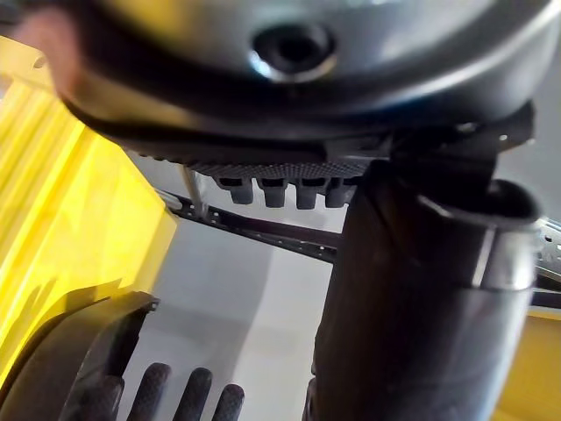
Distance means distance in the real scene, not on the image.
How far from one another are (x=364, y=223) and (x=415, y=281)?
17mm

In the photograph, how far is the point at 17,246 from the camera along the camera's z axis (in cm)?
14.5

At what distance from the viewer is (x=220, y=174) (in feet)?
0.253

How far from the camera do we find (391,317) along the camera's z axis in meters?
0.056

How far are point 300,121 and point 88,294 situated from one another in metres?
0.272

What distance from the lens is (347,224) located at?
0.224 feet

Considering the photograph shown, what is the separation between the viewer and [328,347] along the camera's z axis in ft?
0.234

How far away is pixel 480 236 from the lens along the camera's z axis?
0.046 meters

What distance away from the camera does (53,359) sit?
165 millimetres

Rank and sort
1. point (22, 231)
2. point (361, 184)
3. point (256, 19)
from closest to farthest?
point (256, 19), point (361, 184), point (22, 231)

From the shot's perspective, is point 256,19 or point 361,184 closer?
point 256,19

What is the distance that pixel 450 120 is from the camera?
2.05 inches

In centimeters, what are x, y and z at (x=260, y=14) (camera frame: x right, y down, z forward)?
(-0.5, -3.2, 4.0)

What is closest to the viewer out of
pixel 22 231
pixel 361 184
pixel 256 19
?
pixel 256 19

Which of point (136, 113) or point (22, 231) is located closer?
point (136, 113)

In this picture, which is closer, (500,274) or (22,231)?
(500,274)

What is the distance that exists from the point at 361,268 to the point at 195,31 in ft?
0.181

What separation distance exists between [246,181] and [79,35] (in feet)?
0.206

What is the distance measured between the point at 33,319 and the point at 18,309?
0.81 inches

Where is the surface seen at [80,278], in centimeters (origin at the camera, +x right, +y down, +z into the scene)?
(-17.3, 4.3, 21.3)

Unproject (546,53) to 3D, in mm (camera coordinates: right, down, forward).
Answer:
(46, -31, 46)

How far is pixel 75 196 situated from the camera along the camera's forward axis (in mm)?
173
